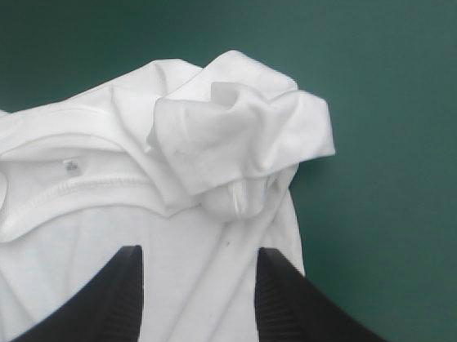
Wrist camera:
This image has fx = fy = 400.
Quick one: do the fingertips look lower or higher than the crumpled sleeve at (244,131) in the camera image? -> The fingertips are lower in the camera image.
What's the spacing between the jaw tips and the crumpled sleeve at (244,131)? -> The crumpled sleeve at (244,131) is 14.0 centimetres away.
